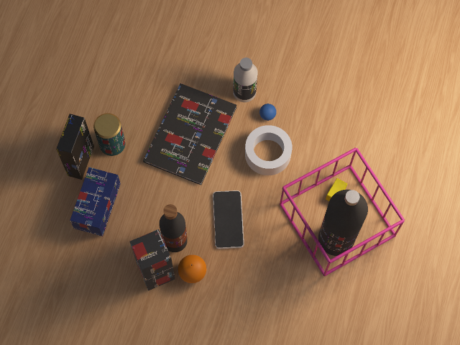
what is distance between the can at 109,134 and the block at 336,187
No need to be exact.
Roughly 0.6 meters.

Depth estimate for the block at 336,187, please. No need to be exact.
Estimated at 2.3 meters.

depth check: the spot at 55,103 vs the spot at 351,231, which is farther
That's the spot at 55,103.

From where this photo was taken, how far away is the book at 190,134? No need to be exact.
Close to 2.4 meters.

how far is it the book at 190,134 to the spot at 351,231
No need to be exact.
Roughly 0.5 meters.

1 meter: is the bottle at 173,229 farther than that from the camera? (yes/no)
Yes

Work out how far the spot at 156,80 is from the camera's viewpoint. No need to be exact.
Estimated at 2.5 meters.

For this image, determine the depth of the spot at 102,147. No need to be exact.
It's roughly 2.4 meters from the lens.

